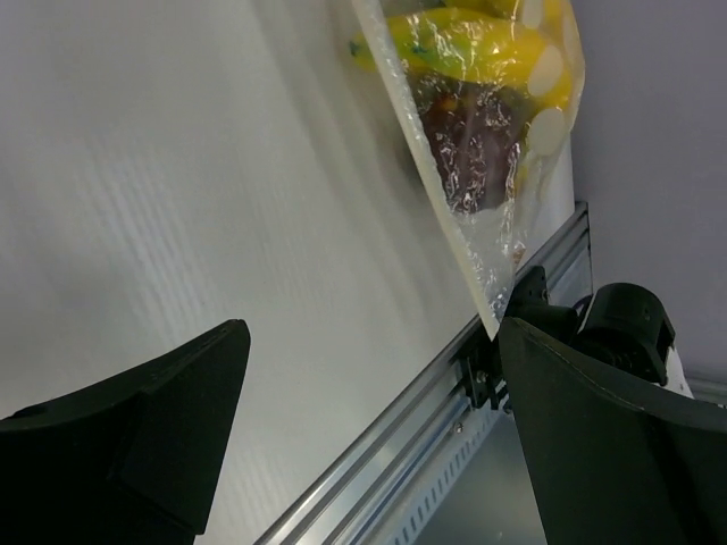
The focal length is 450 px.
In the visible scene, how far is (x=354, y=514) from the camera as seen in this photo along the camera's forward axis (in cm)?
31.5

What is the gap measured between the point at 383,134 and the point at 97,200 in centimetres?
18.8

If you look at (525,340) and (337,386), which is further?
(337,386)

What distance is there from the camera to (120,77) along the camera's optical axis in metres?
0.179

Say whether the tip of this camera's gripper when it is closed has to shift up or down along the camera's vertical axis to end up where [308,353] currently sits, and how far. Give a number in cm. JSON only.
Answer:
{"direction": "down", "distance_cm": 3.0}

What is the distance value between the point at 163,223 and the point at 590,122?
2.028 feet

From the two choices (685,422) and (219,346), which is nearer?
(685,422)

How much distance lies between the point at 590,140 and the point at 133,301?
2.115 feet

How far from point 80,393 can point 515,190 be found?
11.21 inches

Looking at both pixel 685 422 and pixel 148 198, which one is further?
pixel 148 198

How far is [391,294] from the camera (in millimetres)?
327

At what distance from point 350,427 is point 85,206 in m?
0.210

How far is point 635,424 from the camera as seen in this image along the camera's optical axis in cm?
7.2

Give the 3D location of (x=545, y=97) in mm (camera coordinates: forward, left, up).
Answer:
(274, -110, 109)

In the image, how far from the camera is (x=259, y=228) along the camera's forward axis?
0.236 m

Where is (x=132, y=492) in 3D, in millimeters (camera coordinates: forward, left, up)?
(80, 43, -40)

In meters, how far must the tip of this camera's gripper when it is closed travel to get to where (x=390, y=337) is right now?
0.184

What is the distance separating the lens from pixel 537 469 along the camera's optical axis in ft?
0.379

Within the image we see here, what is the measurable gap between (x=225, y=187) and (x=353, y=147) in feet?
0.323

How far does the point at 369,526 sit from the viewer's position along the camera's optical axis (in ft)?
1.077

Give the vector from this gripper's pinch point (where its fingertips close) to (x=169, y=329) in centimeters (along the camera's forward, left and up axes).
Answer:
(5.4, 9.3, -0.7)

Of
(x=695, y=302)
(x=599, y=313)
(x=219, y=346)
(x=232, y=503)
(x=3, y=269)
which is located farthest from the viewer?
(x=695, y=302)

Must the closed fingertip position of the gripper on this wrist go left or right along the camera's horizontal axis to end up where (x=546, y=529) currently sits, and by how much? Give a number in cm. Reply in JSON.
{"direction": "right", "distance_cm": 4.4}

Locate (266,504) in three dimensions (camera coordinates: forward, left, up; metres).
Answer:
(0.254, 0.059, -0.133)

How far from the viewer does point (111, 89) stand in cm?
17.7

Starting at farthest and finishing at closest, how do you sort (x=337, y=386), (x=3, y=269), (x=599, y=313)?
(x=599, y=313)
(x=337, y=386)
(x=3, y=269)

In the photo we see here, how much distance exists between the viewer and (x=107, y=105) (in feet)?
0.578
